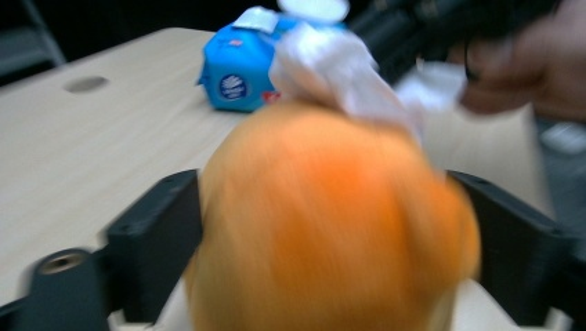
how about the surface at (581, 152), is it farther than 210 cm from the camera No
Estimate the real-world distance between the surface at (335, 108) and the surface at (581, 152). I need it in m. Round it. 1.61 m
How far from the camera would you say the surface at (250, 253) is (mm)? 76 mm
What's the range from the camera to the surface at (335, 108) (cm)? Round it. 11 cm
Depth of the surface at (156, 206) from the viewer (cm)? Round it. 7 cm
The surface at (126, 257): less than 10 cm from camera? Yes
